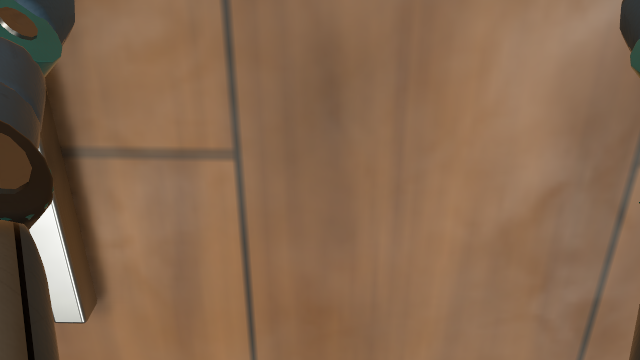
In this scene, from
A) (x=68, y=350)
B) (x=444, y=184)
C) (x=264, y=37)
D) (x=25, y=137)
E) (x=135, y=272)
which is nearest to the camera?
(x=25, y=137)

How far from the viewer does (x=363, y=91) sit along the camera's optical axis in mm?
203

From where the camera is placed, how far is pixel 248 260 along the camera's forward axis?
0.240m

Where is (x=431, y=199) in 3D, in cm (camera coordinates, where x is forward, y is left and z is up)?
(22.3, -4.1, -0.7)

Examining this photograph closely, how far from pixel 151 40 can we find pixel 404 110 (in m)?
0.087

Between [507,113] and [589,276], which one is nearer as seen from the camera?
[507,113]

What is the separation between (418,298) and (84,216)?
0.135 meters

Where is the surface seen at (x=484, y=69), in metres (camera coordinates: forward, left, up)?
(0.198, -0.054, 0.036)

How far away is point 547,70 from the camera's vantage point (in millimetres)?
197

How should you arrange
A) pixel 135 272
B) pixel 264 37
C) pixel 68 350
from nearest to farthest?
pixel 264 37 → pixel 135 272 → pixel 68 350

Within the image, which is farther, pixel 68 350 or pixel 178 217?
pixel 68 350

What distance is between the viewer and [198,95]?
0.206m

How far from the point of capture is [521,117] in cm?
20.6

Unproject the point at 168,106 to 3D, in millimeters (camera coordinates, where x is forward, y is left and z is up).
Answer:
(209, 52, 25)

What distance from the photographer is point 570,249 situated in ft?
0.760

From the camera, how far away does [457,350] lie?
259 mm

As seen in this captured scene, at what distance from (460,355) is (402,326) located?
3.0 centimetres

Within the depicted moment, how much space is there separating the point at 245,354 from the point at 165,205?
0.080 m

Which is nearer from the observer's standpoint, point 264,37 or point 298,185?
point 264,37

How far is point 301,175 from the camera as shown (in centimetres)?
22.0

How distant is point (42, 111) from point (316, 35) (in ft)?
0.414

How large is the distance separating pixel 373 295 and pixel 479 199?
0.059m

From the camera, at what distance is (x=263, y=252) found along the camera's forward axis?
0.781ft
